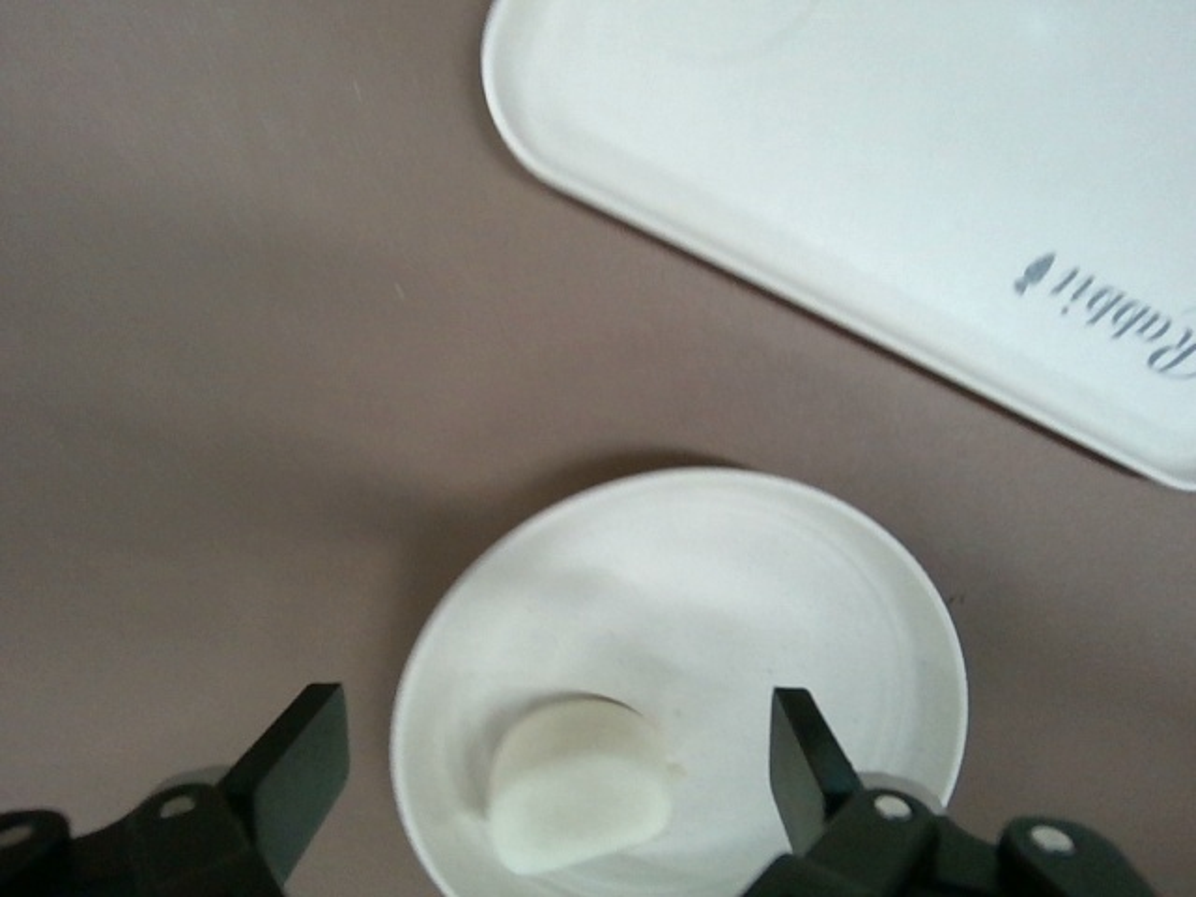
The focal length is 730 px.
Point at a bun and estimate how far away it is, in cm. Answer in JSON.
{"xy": [582, 808], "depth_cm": 24.2}
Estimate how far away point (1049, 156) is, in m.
0.229
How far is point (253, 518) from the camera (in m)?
0.238
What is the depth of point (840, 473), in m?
0.252
